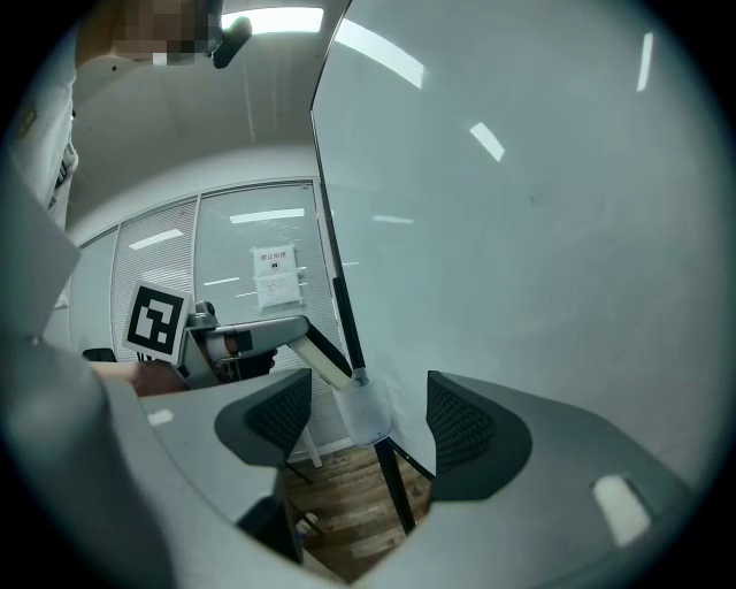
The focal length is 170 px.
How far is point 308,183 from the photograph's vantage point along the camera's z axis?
141.0 cm

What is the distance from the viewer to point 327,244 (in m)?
1.379

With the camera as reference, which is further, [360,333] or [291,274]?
[291,274]

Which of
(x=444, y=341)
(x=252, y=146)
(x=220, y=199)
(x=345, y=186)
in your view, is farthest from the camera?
(x=252, y=146)

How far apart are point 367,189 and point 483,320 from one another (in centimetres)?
18.6

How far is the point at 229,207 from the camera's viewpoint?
1.146 metres

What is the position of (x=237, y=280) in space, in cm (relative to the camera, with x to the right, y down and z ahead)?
(-96.7, -8.1, 111.0)

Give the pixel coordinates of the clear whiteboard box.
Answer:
(368, 414)

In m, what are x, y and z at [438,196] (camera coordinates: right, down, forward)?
(0.051, -0.068, 0.111)

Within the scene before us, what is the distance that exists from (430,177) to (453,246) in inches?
2.20

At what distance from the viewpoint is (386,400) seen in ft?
0.743

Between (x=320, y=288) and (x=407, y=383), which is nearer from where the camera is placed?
(x=407, y=383)

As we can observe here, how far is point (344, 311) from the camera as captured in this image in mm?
322

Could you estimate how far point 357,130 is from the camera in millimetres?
185

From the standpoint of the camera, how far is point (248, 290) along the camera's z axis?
3.705 feet

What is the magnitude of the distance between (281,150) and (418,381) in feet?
6.975

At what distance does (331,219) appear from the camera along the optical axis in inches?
12.61

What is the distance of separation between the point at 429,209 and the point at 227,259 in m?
1.497
